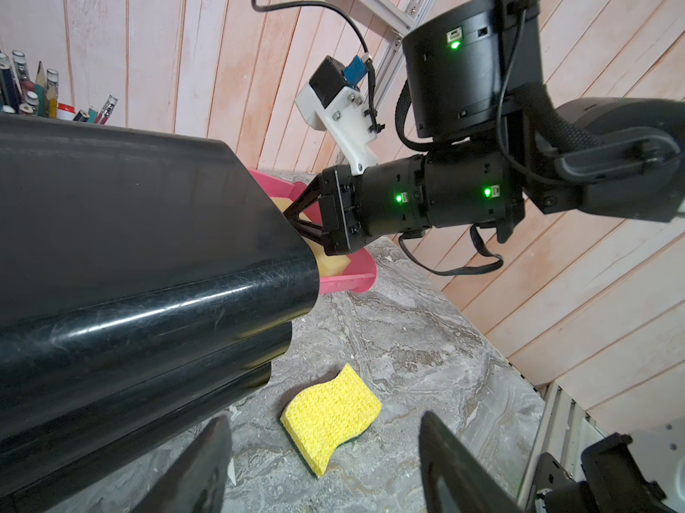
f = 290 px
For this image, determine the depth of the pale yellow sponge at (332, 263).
11.6 inches
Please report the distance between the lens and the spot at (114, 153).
7.3 inches
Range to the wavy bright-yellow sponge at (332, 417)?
12.0 inches
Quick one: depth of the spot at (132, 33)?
15.9 inches
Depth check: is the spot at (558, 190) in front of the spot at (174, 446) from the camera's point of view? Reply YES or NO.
YES
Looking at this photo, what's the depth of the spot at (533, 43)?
6.2 inches
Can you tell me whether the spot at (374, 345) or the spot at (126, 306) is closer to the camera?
the spot at (126, 306)
